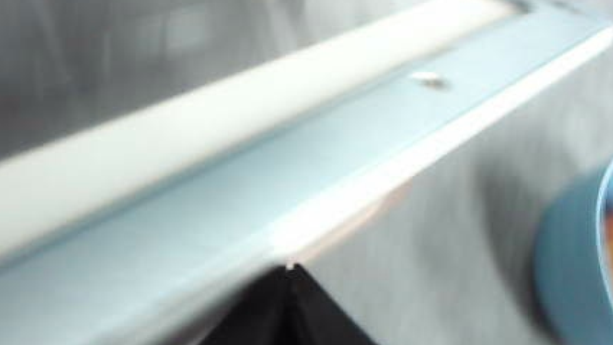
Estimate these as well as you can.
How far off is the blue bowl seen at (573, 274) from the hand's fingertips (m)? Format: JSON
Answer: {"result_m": 0.235}
